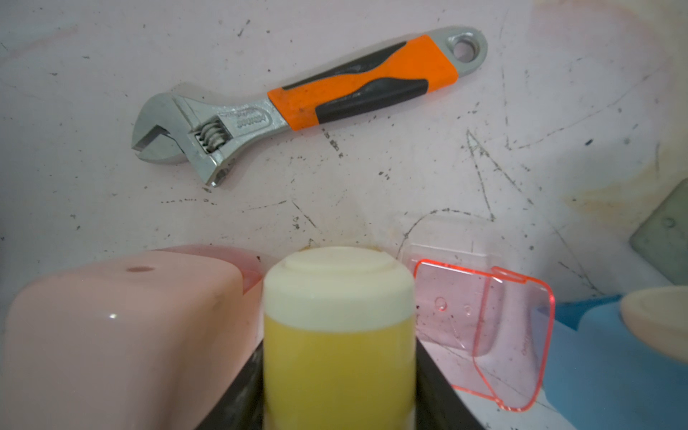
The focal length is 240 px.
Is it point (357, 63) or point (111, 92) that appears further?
point (111, 92)

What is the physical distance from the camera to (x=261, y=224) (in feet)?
0.47

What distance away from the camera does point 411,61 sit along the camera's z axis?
0.13m

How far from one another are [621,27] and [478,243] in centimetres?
14.0

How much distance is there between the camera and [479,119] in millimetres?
139

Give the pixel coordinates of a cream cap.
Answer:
(339, 297)

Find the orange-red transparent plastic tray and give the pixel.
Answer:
(483, 335)

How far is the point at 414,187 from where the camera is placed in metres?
0.14

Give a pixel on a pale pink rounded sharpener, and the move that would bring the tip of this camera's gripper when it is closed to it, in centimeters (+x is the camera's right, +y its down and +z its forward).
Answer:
[123, 335], offset (-6.0, -1.7, -2.8)

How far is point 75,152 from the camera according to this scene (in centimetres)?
15.1

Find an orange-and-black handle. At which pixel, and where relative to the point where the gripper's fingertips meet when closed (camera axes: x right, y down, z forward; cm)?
(297,104), offset (-2.3, -10.3, 3.5)

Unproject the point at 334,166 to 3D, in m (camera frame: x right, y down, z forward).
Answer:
(-0.003, -0.023, 0.143)

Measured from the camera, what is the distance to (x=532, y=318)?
0.13 meters

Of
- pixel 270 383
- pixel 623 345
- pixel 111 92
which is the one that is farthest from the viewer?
pixel 111 92

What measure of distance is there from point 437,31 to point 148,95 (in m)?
0.18

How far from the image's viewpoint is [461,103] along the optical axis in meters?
0.14

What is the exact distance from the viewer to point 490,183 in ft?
0.45

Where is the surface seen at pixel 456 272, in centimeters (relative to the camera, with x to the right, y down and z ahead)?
(6.7, 3.4, 13.9)

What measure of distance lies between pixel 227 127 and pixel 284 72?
46 millimetres

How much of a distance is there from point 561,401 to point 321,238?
144 mm

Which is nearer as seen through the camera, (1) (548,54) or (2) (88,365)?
(2) (88,365)
